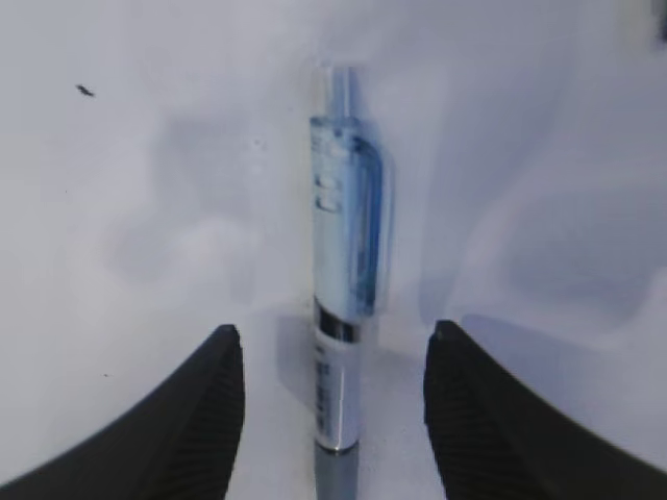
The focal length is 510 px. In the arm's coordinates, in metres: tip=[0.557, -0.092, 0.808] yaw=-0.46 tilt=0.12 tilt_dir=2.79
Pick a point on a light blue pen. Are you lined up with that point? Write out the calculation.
Light blue pen: pixel (346, 161)
Going straight down, the gripper lands at: (331, 334)
Gap right in the picture ≈ 0.003 m
Gap up in the picture ≈ 0.042 m
Picture right, in the arm's axes = (cos(yaw), sin(yaw)) = (cos(-0.46), sin(-0.46)) = (0.896, -0.444)
Picture up, in the arm's axes = (-sin(yaw), cos(yaw)) = (0.444, 0.896)
Move = gap right × picture right + gap up × picture up = 0.003 × (0.896, -0.444) + 0.042 × (0.444, 0.896) = (0.021, 0.036) m
New position = tip + move = (0.557, -0.092) + (0.021, 0.036) = (0.578, -0.056) m
Distance to move = √(0.021² + 0.036²) = 0.042 m
Lined up (within 0.02 m)? 0.042 ≥ 0.02, so no
